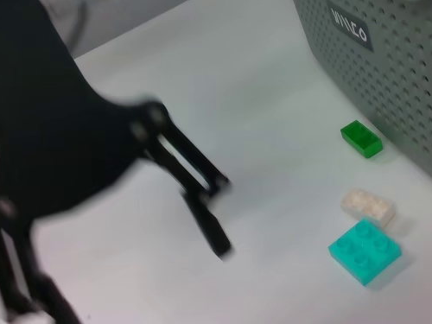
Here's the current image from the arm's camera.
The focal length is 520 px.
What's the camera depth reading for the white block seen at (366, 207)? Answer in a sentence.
The camera sees the white block seen at (366, 207) at a depth of 0.345 m.
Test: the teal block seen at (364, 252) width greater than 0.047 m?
no
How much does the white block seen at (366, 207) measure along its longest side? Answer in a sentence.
The longest measurement of the white block seen at (366, 207) is around 0.034 m.
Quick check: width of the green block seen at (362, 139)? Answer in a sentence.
The green block seen at (362, 139) is approximately 0.018 m in width.
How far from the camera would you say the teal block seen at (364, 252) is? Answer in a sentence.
Measured from the camera, the teal block seen at (364, 252) is 0.318 m away.
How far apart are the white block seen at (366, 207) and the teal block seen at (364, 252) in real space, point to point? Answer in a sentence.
The white block seen at (366, 207) and the teal block seen at (364, 252) sit about 0.036 m from each other.
